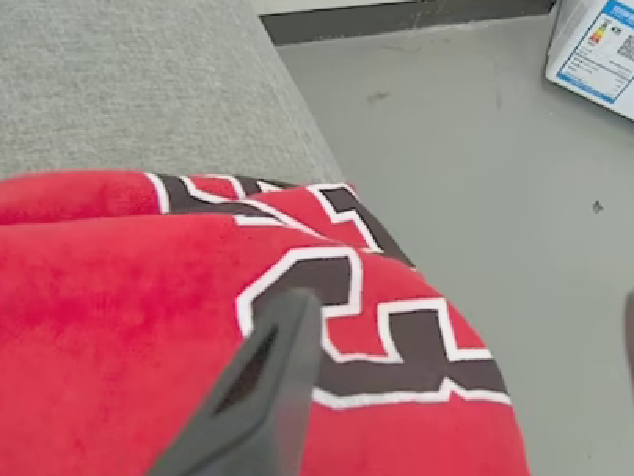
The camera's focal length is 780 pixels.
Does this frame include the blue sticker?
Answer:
yep
